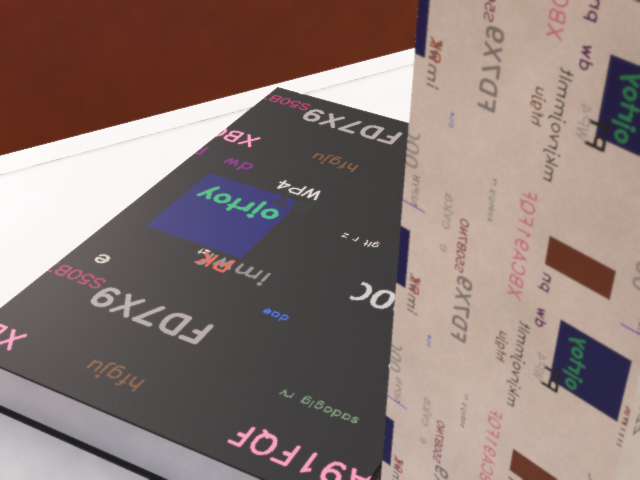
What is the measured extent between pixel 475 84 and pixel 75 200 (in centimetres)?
28.2

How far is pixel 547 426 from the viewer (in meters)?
0.22

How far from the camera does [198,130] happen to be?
1.640 feet

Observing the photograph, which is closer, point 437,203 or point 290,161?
point 437,203

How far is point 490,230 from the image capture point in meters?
0.21

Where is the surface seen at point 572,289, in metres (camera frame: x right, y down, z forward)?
(0.045, 0.009, 0.201)

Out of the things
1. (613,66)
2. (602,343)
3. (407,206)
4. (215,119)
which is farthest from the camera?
(215,119)

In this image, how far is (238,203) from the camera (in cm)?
41.4

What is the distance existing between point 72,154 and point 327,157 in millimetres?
115

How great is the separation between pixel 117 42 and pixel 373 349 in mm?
794

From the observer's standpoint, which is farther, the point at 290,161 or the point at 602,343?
the point at 290,161

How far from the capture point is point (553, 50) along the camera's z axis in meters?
0.18

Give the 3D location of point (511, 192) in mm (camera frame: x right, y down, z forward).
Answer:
(34, -9, 203)

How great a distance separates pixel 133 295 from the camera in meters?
0.37

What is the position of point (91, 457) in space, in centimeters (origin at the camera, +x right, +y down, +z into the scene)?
(-6.8, 6.5, 33.7)

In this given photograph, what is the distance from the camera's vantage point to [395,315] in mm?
242

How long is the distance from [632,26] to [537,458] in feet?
0.31

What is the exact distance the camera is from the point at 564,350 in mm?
208

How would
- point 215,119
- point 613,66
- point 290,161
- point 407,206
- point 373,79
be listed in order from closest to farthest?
point 613,66 < point 407,206 < point 290,161 < point 215,119 < point 373,79

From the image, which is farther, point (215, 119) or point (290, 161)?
point (215, 119)

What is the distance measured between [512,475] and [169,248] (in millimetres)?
187

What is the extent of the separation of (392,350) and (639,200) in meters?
0.08

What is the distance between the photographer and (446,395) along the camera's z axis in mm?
240
